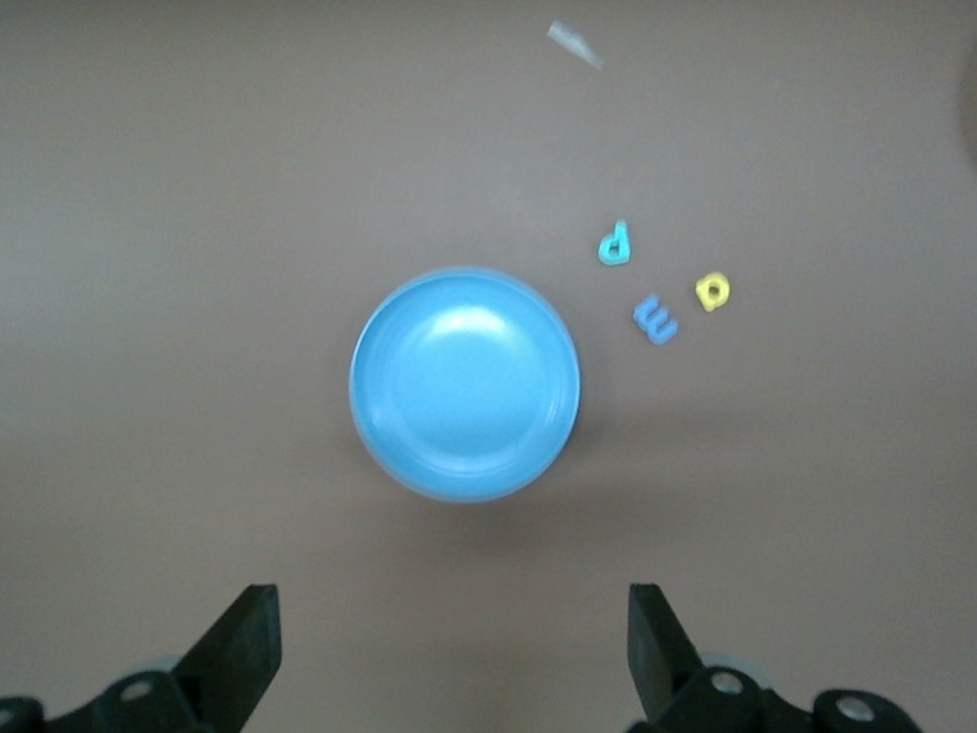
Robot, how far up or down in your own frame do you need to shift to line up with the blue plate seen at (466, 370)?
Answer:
3.3 cm up
